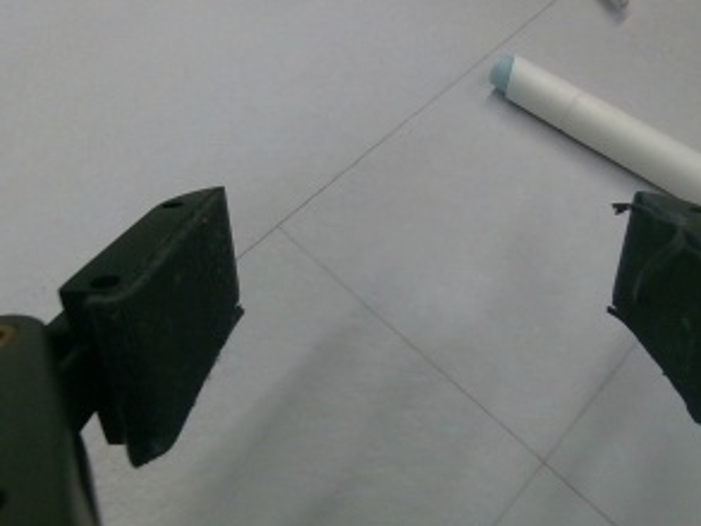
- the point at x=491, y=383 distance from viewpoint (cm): 12
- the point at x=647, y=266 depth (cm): 9
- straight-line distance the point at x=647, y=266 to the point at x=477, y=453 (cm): 6
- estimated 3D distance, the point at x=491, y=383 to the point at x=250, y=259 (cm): 7
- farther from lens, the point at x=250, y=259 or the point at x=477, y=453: point at x=250, y=259
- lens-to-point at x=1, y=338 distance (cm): 7
